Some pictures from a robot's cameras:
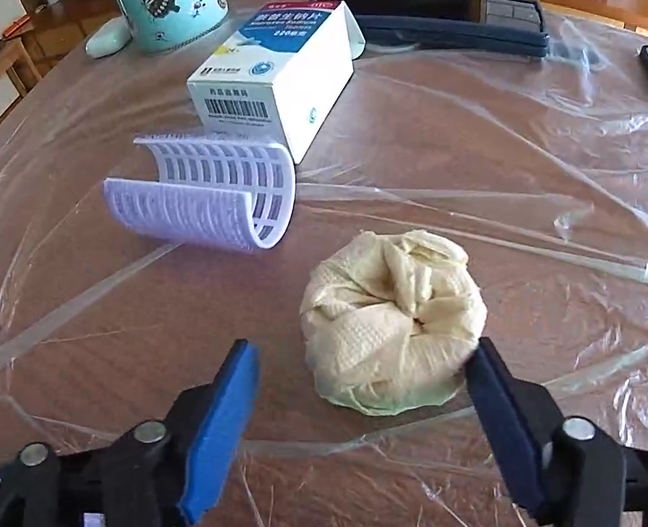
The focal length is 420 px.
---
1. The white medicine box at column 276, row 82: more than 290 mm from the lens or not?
nope
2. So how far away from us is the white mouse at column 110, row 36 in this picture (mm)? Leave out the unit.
299
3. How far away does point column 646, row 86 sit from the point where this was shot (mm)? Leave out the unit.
176
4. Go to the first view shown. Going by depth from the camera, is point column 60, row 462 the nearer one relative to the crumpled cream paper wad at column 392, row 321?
yep
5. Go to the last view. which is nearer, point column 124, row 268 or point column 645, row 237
point column 645, row 237
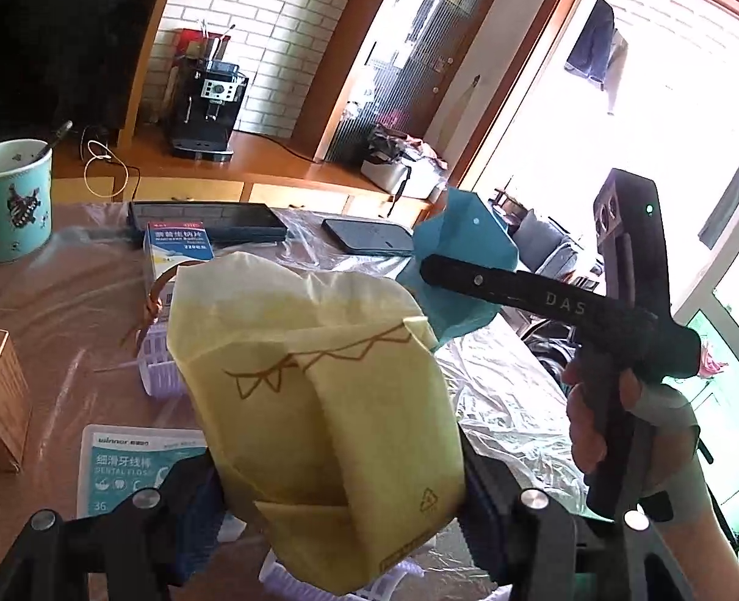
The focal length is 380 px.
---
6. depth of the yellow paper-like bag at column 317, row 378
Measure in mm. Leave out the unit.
75
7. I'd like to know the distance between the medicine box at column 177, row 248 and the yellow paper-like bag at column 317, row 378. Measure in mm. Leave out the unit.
207
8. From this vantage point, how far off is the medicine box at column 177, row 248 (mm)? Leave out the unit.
234
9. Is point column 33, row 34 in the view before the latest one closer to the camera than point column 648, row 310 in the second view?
nope
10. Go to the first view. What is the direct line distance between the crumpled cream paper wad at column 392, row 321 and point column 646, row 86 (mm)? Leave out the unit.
217
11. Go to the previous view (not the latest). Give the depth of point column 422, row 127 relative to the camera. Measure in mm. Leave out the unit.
181
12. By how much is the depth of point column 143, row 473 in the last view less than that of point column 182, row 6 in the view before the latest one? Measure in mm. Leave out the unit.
121
